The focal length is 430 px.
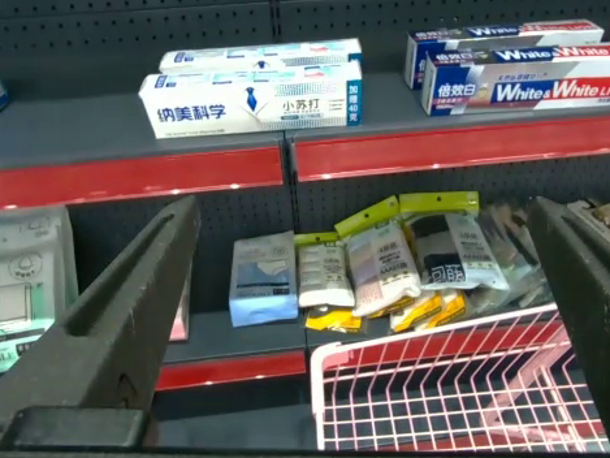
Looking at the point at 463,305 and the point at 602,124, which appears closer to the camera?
the point at 602,124

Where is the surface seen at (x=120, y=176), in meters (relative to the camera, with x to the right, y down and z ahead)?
(-0.183, -0.052, 0.436)

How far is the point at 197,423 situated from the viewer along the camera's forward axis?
3.387 feet

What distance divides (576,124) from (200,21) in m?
0.520

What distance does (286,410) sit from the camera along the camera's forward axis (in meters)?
1.037

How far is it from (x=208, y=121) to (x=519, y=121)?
0.327m

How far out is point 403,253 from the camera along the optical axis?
2.571 ft

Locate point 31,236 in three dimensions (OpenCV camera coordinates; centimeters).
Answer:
(-49.0, 1.3, 79.8)

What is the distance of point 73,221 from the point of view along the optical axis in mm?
869

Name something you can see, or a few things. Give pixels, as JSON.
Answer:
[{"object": "pink wire cart", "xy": [461, 383]}]

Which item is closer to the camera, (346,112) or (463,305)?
(346,112)

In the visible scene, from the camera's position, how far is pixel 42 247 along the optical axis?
784 mm

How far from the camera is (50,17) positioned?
622mm

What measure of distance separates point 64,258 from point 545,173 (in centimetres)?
96.2

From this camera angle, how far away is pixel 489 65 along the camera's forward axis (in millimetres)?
423

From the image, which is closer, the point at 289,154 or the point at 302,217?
the point at 289,154

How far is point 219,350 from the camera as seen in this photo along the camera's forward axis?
2.437 feet

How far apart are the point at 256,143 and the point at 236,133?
0.095 ft
